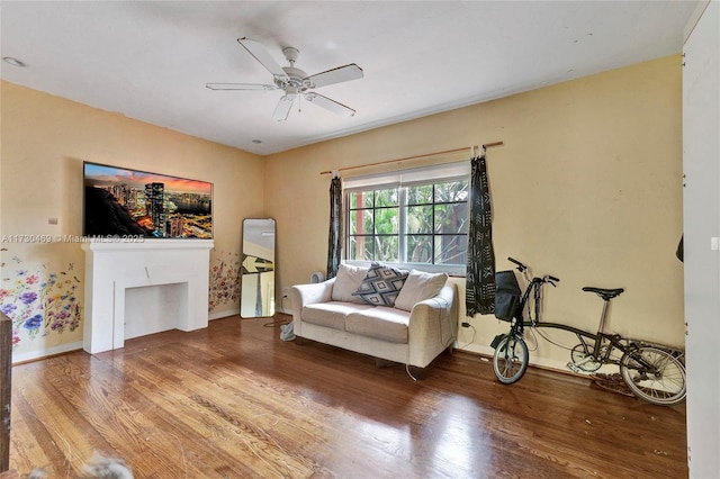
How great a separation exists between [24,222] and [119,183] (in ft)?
2.81

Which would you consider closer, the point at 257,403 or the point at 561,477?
the point at 561,477

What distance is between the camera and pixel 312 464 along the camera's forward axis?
154 centimetres

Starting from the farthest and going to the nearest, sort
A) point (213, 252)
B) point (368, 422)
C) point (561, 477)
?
point (213, 252) → point (368, 422) → point (561, 477)

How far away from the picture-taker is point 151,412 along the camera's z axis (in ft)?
6.48

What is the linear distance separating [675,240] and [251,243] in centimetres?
471

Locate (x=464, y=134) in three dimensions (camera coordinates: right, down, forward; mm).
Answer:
(1101, -1113, 3180)

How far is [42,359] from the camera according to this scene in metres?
2.85

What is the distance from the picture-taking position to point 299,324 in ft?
10.6

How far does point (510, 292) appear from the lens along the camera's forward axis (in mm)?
2689

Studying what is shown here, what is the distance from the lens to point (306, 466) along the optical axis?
153 centimetres

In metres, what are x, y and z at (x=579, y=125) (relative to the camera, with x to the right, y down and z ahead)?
(1.91, -0.99, 2.61)

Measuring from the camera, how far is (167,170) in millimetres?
3838

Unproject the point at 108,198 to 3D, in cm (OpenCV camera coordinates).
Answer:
(-277, -45, 330)

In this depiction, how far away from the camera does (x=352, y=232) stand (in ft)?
13.5

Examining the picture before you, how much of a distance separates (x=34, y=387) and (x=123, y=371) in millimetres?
529

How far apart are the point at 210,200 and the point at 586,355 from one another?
4.59m

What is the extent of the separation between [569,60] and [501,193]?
116 centimetres

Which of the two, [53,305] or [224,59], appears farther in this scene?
[53,305]

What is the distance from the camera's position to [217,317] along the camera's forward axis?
4.38 m

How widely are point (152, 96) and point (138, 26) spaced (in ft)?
3.68

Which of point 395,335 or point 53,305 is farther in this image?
point 53,305

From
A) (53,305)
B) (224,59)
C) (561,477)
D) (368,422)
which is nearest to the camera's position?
(561,477)
